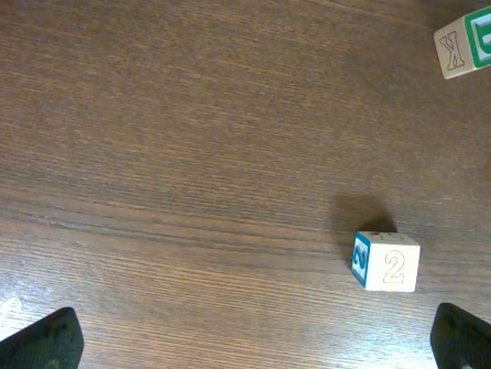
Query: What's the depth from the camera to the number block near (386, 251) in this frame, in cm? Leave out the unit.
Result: 20.9
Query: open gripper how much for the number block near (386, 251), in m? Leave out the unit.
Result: 0.039
